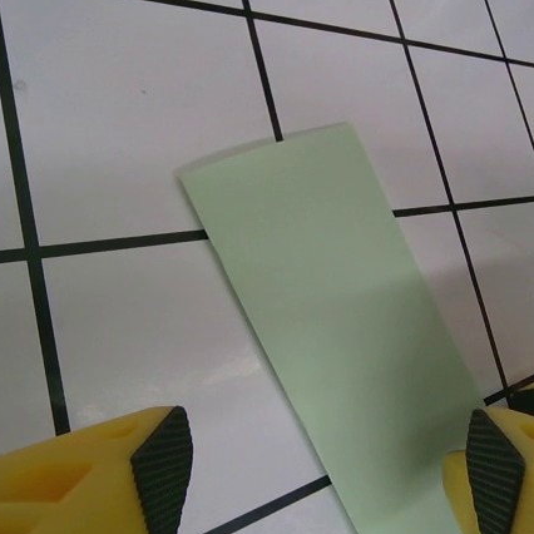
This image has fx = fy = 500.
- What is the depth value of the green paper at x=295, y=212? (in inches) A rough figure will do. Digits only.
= 8
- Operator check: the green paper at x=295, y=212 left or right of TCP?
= left
